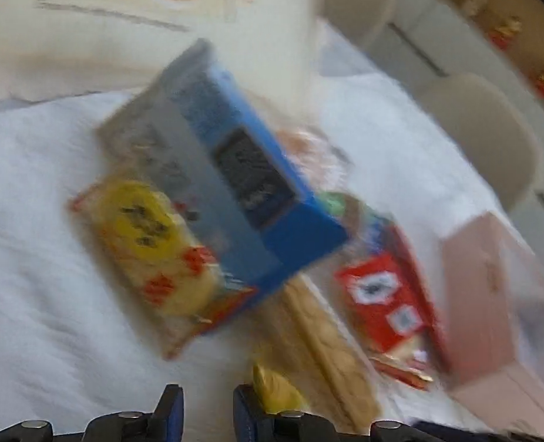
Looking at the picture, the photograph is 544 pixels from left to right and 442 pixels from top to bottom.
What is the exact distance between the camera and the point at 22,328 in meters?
0.166

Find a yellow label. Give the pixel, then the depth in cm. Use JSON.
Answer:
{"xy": [147, 247], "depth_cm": 20.8}

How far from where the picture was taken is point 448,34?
1.256m

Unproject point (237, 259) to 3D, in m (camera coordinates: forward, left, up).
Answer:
(0.226, 0.018, -0.020)

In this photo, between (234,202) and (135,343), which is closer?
(135,343)

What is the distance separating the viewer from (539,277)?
1.556ft

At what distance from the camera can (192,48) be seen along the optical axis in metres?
0.270

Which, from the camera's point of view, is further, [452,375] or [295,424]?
[452,375]

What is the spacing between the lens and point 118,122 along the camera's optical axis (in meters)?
0.261

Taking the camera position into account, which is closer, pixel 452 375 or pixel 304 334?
pixel 304 334

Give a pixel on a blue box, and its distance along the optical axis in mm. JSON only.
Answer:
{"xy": [235, 177], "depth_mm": 235}

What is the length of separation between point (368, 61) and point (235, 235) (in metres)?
0.632

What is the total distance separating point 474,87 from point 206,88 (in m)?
1.034

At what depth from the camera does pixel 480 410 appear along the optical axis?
326 millimetres

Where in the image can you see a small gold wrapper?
(273, 390)

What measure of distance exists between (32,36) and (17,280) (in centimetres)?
18.1

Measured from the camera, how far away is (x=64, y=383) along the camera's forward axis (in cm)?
16.3

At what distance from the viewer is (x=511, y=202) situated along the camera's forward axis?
104.1 centimetres

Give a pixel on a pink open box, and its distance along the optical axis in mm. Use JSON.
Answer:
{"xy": [510, 312], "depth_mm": 322}

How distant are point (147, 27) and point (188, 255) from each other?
19.3 cm

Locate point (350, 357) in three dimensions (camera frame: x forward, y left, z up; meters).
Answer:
(0.233, -0.045, -0.074)
